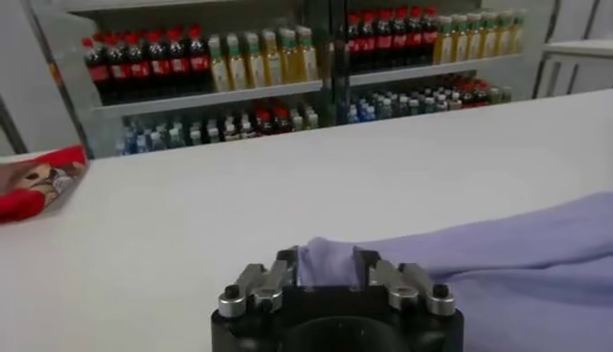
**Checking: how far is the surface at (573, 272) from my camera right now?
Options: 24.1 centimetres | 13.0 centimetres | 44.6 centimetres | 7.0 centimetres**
24.1 centimetres

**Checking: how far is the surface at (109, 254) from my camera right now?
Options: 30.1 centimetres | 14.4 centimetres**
30.1 centimetres

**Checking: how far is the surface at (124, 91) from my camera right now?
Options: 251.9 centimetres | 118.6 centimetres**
118.6 centimetres

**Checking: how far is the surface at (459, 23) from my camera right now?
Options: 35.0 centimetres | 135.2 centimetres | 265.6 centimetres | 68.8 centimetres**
135.2 centimetres

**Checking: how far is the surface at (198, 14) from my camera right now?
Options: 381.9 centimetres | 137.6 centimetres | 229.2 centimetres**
137.6 centimetres

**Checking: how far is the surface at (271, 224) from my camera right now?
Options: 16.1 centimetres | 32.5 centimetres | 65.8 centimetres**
32.5 centimetres

